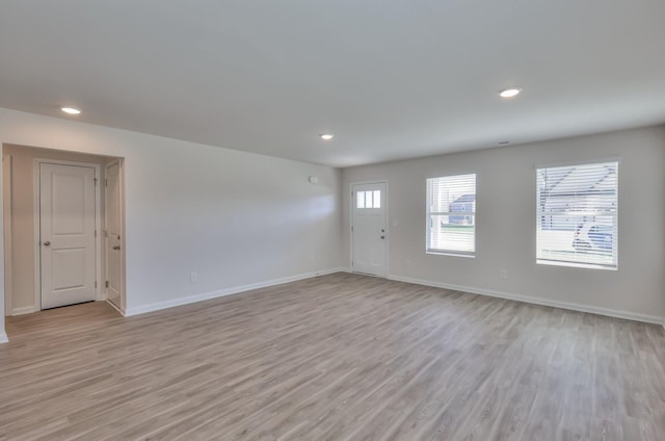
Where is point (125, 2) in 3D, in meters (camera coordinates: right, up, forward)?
(-1.08, 1.14, 1.61)

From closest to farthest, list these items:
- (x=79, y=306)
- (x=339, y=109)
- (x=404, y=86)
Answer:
(x=404, y=86) < (x=339, y=109) < (x=79, y=306)

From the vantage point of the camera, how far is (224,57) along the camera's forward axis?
217cm

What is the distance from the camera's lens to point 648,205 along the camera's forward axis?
384cm

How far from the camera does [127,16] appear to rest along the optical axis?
172cm

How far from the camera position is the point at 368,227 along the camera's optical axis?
6820mm

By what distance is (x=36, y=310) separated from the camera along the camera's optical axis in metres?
4.33

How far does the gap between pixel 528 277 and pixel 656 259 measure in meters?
1.41

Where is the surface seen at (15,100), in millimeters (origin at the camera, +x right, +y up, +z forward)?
(-3058, 1156, 2965)

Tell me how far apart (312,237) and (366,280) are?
1.44 meters

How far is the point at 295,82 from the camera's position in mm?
2566

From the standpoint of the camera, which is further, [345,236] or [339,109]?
[345,236]

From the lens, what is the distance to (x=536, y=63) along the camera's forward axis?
2.25 m

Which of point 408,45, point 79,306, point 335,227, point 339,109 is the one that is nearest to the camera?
point 408,45

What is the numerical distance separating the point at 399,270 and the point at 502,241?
202 cm

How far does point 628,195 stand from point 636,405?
2914 millimetres

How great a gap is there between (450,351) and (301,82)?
9.44 feet

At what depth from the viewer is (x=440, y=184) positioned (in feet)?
18.9

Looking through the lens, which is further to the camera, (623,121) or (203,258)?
(203,258)

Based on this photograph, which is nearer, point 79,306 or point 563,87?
point 563,87

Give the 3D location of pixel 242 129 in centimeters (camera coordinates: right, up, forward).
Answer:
(-117, 118, 399)

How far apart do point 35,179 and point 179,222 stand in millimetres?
1960

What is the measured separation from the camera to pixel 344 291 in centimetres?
538
